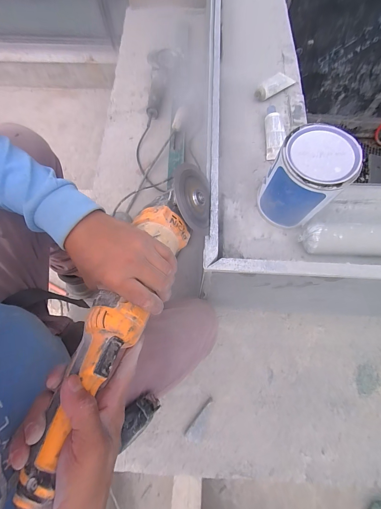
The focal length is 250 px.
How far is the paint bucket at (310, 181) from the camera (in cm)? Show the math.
Endpoints: (260, 213), (352, 135)
True span: about 17.9 cm
Apparent span = sqrt((352 - 260)^2 + (213 - 135)^2) = 121 px
Depth = focal length * true span / apparent span = 250 * 17.9 / 121 = 37.0 cm
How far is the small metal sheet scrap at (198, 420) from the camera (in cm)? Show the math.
Endpoints: (212, 397), (188, 440)
True span: about 13.2 cm
Apparent span = sqrt((212 - 188)^2 + (440 - 397)^2) = 49 px
Depth = focal length * true span / apparent span = 250 * 13.2 / 49 = 67.3 cm
